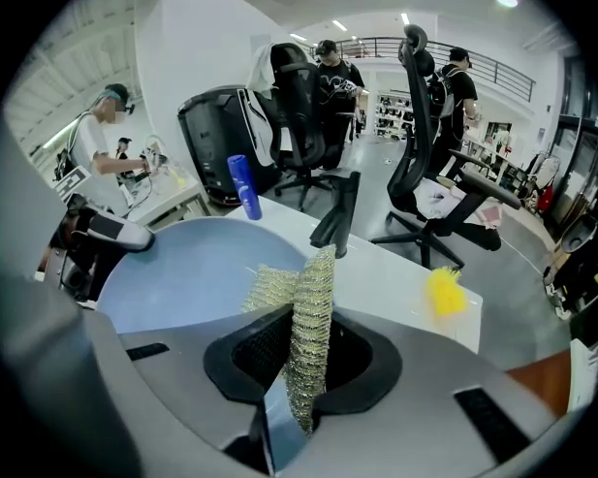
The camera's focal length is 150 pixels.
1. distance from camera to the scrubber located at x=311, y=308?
85 mm
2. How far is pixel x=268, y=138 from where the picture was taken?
1292 mm
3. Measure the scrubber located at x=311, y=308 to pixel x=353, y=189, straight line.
176 mm
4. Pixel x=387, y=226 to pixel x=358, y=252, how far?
956 mm
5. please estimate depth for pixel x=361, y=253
297 mm
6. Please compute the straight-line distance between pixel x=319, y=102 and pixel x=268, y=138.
809 mm
